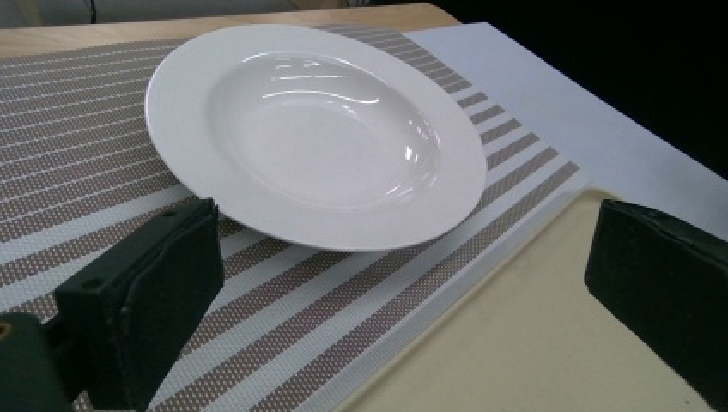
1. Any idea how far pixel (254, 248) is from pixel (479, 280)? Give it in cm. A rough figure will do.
13 cm
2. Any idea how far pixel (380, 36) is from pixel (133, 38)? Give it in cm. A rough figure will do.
24 cm
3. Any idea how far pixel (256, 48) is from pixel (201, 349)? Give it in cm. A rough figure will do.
21 cm
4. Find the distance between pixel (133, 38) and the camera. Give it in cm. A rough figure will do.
32 cm
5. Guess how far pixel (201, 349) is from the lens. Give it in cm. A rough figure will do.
16 cm
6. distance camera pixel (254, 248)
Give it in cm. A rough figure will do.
20 cm
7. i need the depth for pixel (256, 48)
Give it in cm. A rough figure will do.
27 cm
